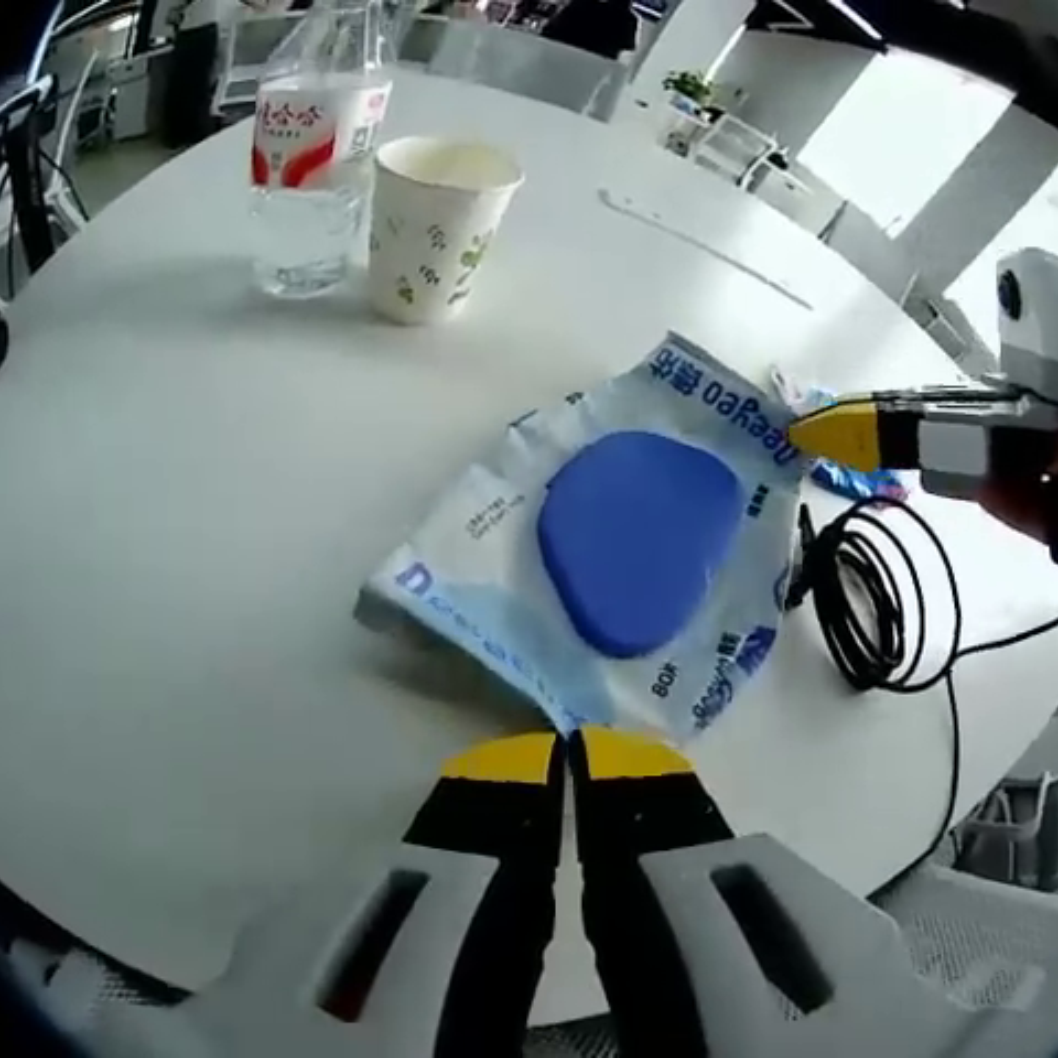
Query: When pixel columns are numbered from the right, which object has the smaller column index, the blue disc or the paper cup?
Result: the blue disc
Query: If you sort the paper cup and the blue disc by negative x ascending, which is at index 0, the blue disc or the paper cup?
Result: the blue disc
